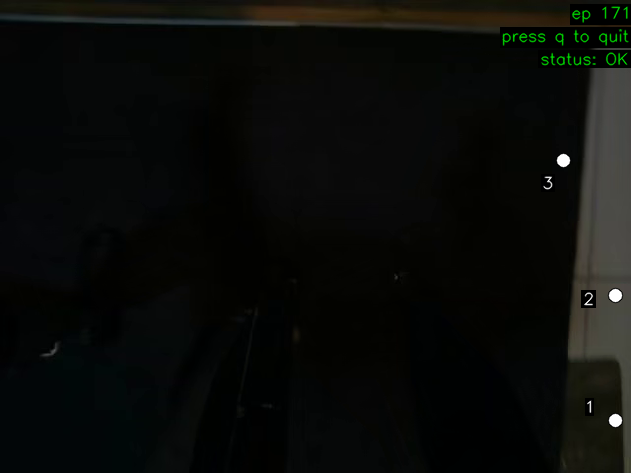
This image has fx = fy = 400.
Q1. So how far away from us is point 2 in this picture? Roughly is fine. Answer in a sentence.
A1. Point 2 lies at roughly 26 in from the camera.

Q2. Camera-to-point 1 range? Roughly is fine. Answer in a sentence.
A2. The distance from the camera to point 1 is 26 in.

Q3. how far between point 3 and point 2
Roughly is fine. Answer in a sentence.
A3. The 3D distance between point 3 and point 2 comes to 10 in.

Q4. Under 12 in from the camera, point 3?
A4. Nope.

